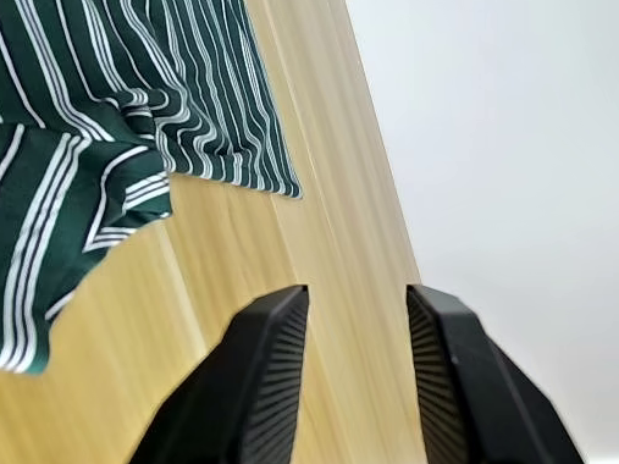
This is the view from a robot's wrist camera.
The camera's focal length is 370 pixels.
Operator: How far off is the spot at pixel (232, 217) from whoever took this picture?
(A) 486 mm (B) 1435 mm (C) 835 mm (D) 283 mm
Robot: D
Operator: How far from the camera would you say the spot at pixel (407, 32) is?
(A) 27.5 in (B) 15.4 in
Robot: A
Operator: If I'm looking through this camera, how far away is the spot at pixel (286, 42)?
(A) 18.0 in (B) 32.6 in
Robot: A
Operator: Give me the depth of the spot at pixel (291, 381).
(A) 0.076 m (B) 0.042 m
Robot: A
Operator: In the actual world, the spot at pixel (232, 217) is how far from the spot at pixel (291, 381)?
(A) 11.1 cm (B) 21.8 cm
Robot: B
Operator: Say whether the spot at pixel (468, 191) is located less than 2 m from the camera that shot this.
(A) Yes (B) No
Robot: A
